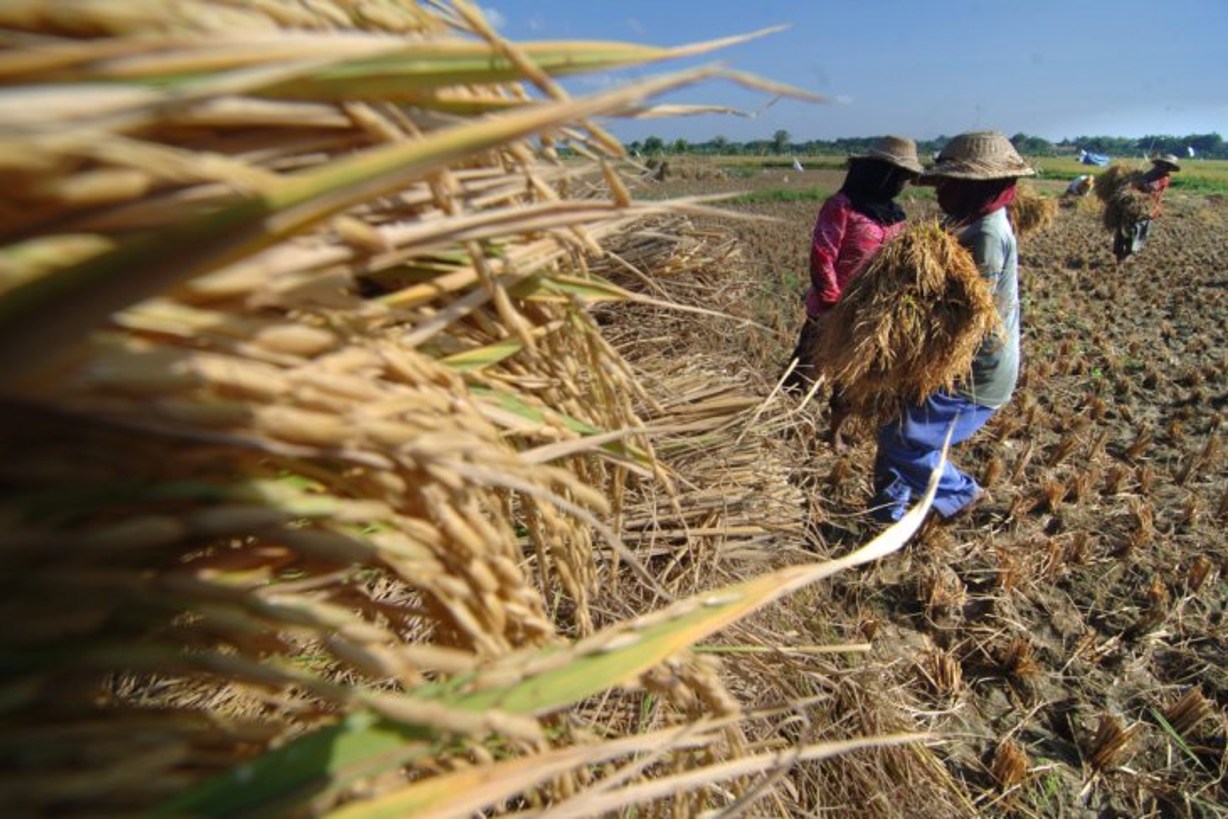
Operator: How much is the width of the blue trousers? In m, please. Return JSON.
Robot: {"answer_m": 0.48}
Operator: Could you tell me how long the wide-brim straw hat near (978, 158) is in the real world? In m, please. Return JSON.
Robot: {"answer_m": 0.37}
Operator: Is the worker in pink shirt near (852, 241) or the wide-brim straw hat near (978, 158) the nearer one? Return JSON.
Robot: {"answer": "wide-brim straw hat"}
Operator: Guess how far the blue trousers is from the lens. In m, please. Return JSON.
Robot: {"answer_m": 3.18}
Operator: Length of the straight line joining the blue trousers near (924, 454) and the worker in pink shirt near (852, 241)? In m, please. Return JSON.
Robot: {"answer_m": 1.00}
